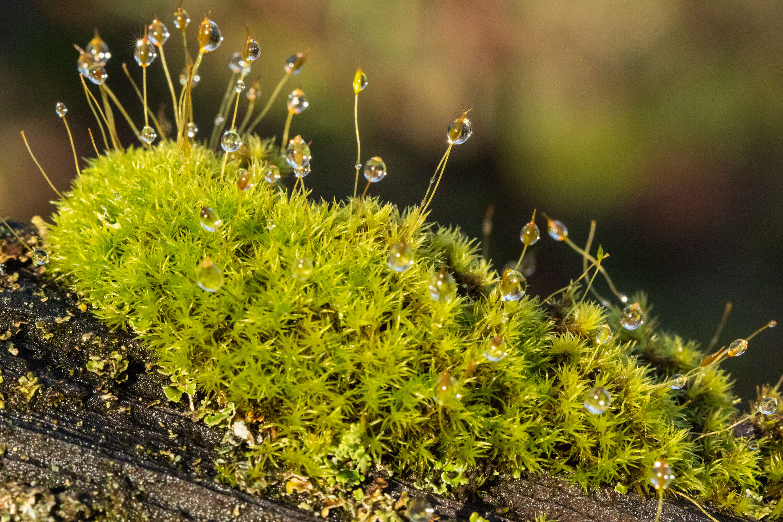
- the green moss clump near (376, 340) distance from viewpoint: 0.048 meters
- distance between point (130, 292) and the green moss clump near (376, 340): 0.021 meters
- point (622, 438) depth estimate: 0.051 meters
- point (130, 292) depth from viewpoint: 0.052 meters
